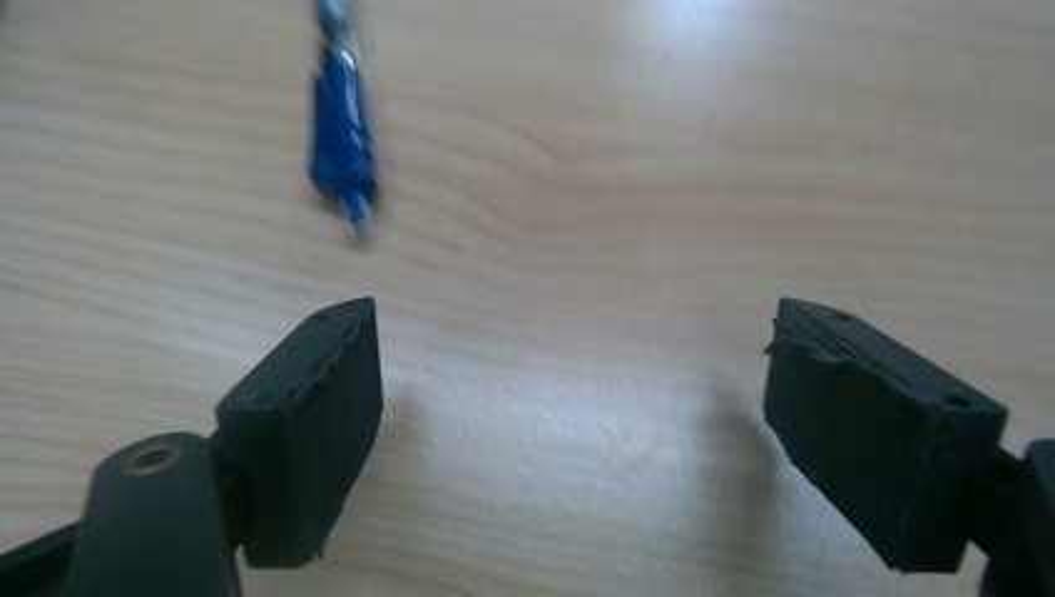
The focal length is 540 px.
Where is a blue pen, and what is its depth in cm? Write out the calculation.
Position in the image: (342, 145)
Endpoints: (314, 115), (364, 115)
Size in pixels = 364 - 314 = 50 px
Real size ~ 1.3 cm
Distance from the camera = focal length * real size / size in pixels = 540 * 1.3 / 50 = 14.0 cm
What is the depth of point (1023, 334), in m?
0.119
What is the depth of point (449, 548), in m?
0.098
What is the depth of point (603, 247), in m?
0.130
